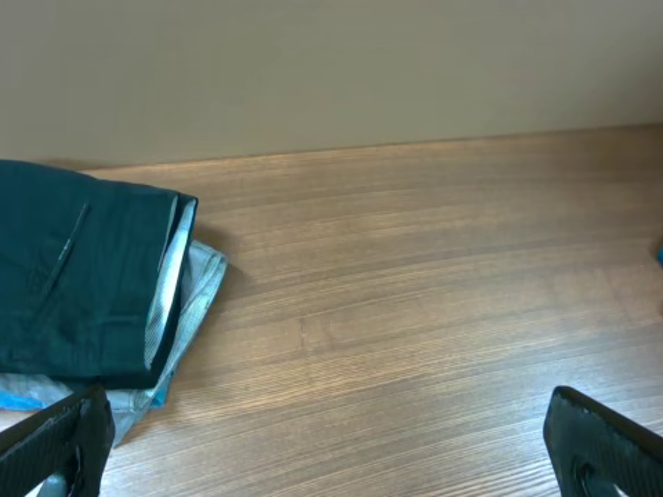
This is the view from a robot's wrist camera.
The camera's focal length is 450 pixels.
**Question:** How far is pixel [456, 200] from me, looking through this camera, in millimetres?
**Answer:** Somewhere near 711 millimetres.

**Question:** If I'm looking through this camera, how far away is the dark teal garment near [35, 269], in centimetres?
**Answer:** That's 43.5 centimetres.

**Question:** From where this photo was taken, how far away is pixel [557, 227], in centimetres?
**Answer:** Roughly 71.4 centimetres.

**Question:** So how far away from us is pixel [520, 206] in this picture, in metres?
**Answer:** Approximately 0.725 metres.

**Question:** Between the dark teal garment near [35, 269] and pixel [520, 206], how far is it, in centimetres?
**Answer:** ~66.9 centimetres

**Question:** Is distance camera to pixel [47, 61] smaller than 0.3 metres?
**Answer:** No

